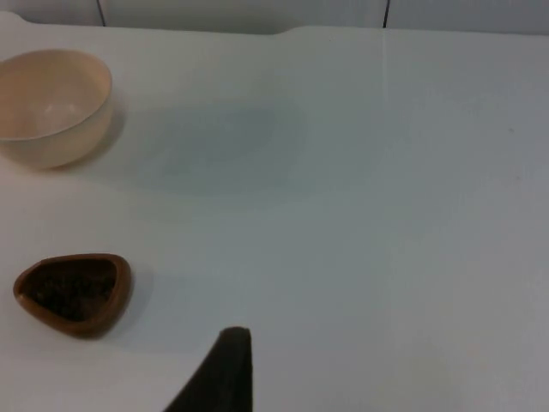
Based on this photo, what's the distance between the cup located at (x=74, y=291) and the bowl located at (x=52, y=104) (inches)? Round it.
10 inches

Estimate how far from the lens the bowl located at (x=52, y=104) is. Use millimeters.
590 millimeters

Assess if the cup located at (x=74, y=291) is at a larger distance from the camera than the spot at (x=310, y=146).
No

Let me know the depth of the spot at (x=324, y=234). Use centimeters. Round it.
49 centimeters

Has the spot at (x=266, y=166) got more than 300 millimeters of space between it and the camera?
Yes

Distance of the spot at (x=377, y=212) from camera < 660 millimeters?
Yes

